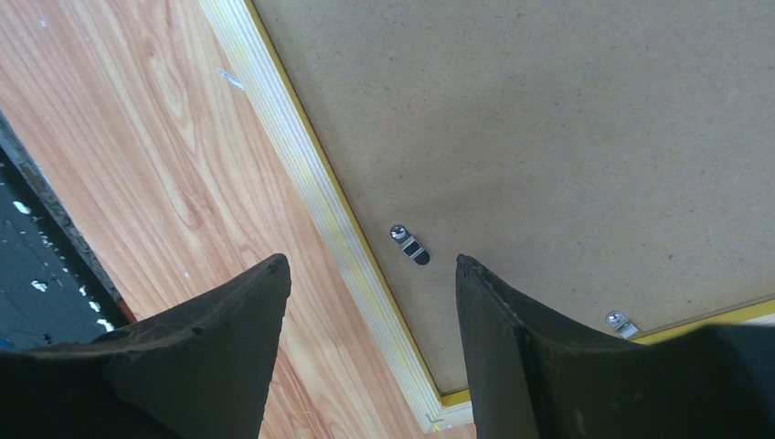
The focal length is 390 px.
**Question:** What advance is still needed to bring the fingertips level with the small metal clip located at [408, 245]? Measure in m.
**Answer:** The small metal clip located at [408, 245]: 0.020 m.

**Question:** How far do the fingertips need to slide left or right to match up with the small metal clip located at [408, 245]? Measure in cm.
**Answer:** Approximately 1.7 cm right.

